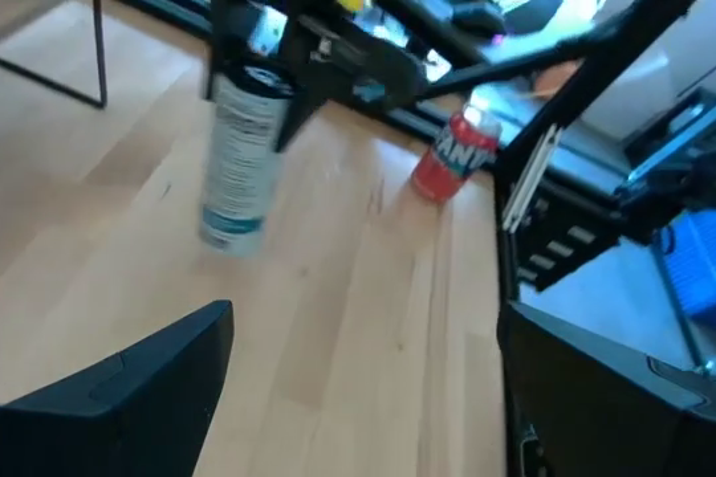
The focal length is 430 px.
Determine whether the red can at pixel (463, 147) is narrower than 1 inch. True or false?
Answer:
False
